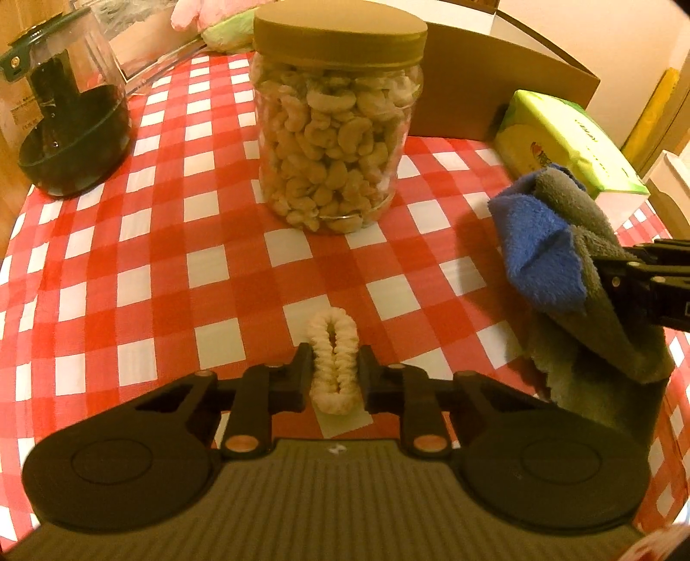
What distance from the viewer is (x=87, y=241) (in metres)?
0.201

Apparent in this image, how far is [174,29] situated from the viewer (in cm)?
32.6

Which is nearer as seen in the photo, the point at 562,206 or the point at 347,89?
the point at 347,89

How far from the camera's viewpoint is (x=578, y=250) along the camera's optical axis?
132 millimetres

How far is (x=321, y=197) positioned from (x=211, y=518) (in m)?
0.178

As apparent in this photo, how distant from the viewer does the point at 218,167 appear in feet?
0.816

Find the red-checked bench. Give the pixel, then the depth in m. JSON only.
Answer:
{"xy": [130, 276], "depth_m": 0.190}

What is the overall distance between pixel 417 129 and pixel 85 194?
32.3cm

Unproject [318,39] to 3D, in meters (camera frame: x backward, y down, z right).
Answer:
(-0.110, -0.099, -0.007)

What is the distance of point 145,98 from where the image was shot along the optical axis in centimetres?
31.6

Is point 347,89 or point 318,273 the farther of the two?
point 318,273

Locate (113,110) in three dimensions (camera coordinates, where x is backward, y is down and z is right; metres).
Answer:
(-0.202, -0.141, -0.193)

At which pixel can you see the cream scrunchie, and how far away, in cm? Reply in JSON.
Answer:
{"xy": [332, 360], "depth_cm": 14.6}

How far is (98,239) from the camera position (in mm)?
203

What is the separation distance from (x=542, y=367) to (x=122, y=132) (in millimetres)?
382

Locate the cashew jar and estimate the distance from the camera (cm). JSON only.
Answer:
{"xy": [337, 130], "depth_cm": 15.1}

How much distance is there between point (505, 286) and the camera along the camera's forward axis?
0.208 metres

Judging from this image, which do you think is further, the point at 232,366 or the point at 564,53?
the point at 564,53

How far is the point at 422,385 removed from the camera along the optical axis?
0.290ft

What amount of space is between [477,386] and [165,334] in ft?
0.558
